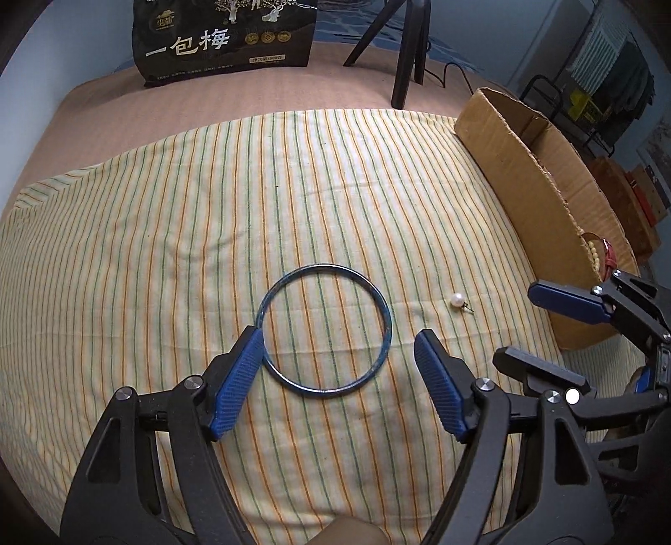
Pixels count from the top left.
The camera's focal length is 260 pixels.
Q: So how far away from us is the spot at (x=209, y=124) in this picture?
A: The depth is 18.6 centimeters.
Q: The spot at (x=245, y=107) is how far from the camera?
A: Its depth is about 20.3 centimeters.
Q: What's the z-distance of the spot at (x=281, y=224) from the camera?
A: Somewhere near 15.1 centimeters.
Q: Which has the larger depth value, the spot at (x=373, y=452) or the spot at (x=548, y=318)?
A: My answer is the spot at (x=548, y=318).
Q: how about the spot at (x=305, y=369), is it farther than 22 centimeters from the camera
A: no
